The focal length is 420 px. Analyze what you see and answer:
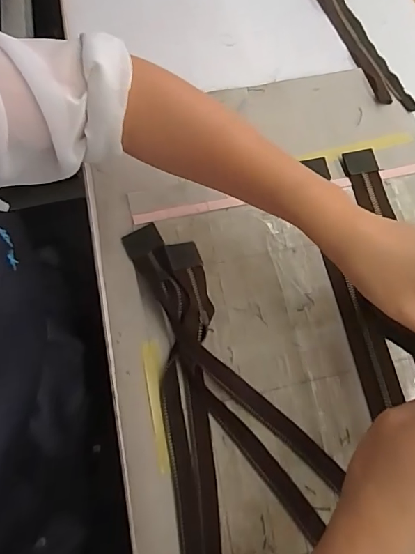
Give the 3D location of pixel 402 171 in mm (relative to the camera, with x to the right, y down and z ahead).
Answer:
(209, -114, 426)

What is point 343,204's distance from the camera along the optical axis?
0.960 feet

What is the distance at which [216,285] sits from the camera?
1.325 ft

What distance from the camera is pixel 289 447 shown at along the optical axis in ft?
1.234

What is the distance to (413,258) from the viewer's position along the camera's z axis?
277 millimetres

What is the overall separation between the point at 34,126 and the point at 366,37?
0.411 meters

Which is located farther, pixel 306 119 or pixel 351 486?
pixel 306 119

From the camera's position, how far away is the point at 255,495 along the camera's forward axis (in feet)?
1.215

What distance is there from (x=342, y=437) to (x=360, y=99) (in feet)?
1.135

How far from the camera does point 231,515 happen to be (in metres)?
0.366

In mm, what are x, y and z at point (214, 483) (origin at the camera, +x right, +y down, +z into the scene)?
(7, 156, 373)

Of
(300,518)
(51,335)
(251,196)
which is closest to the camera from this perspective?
(251,196)

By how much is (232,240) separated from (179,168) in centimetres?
10.5

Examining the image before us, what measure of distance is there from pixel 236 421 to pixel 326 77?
0.375m

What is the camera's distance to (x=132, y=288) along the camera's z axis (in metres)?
0.405

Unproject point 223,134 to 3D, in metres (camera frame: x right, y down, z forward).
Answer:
(0.012, -0.108, 0.301)

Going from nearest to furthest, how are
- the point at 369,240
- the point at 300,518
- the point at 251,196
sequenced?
the point at 369,240, the point at 251,196, the point at 300,518

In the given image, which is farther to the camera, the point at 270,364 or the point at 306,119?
the point at 306,119

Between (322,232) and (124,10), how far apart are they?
1.384 feet

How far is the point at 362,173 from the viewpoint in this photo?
0.425m

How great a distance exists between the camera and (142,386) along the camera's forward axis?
0.385m

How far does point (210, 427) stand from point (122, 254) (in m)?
0.170
